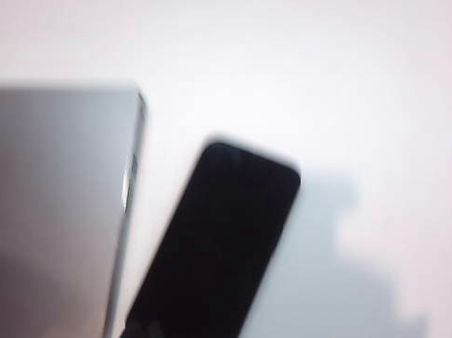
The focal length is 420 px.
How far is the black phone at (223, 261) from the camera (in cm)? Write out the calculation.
Actual size ~ 7.6 cm
Endpoints: (164, 235), (261, 278)
Size in the image = sqrt((261 - 164)**2 + (278 - 235)**2) = 106 px
Depth = focal length * actual size / size in the image = 420 * 7.6 / 106 = 30.1 cm
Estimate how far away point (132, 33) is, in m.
0.376
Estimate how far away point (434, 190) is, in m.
0.285
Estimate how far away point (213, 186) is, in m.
0.316
